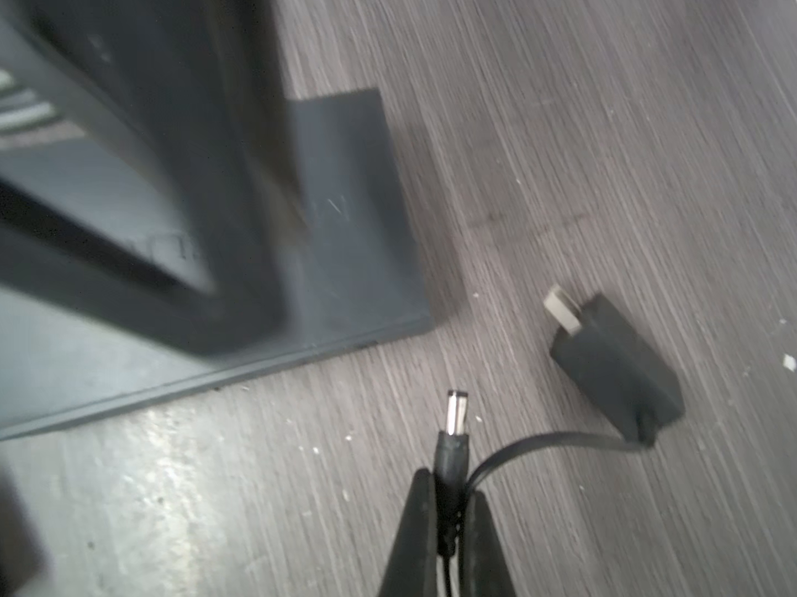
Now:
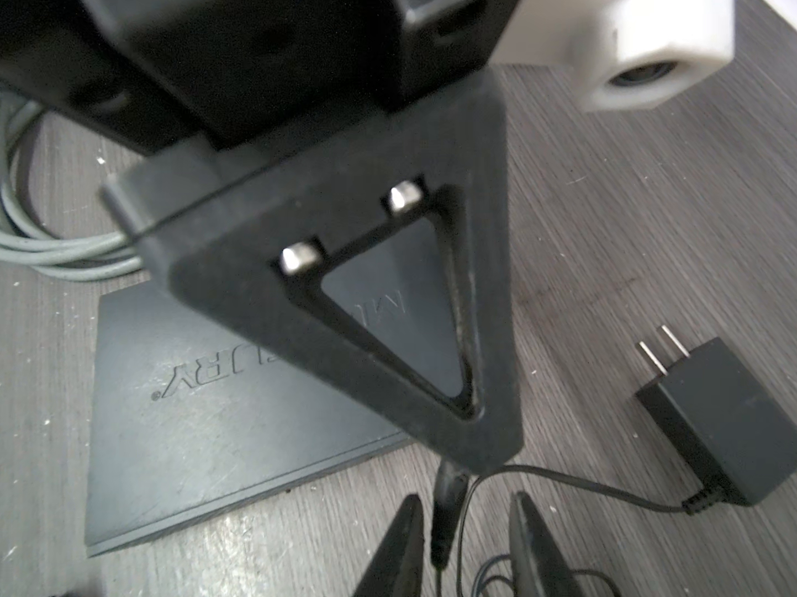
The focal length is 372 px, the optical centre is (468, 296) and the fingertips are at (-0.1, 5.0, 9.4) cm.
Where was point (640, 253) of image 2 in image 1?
[592, 190]
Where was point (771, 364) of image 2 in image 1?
[686, 309]
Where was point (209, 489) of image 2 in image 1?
[126, 382]
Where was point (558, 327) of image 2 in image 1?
[504, 254]
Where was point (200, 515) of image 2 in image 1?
[117, 407]
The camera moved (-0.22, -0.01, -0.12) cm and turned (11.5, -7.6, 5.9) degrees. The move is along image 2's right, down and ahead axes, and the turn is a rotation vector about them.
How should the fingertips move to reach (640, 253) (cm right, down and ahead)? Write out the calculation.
Match in image 1: (592, 190)
Lens distortion: small
With the camera's turn undone = (592, 190) rotated by (-11.5, 7.6, -5.9) degrees = (635, 249)
Shift in x = 635 − 640 = -5 px, too small to triangulate
Depth ≈ 19.5 cm
Right of the camera ≈ 9.1 cm
Down from the camera ≈ -2.1 cm
From the fingertips = (right, down, depth) − fingertips = (9.1, -2.1, 19.5) − (-0.1, 5.0, 9.4) = (9.2, -7.1, 10.1) cm
If I closed now, would that point be between the fingertips? no
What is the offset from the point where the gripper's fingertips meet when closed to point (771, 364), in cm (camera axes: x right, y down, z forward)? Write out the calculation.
Match in image 1: (686, 309)
Lens distortion: small
With the camera's turn undone = (686, 309) rotated by (-11.5, 7.6, -5.9) degrees = (769, 362)
Shift in x = 769 − 771 = -2 px, too small to triangulate
Depth ≈ 17.3 cm
Right of the camera ≈ 14.2 cm
Down from the camera ≈ 3.0 cm
From the fingertips = (right, down, depth) − fingertips = (14.2, 3.0, 17.3) − (-0.1, 5.0, 9.4) = (14.3, -2.0, 7.9) cm
If I closed now, would that point be between the fingertips? no
